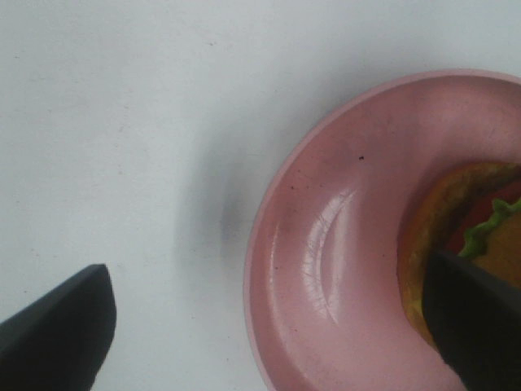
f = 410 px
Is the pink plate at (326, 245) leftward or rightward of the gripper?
I'd say right.

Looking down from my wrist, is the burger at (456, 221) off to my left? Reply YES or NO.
NO

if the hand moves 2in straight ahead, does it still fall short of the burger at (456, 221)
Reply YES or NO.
YES

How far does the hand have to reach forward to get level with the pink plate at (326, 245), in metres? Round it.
About 0.09m.

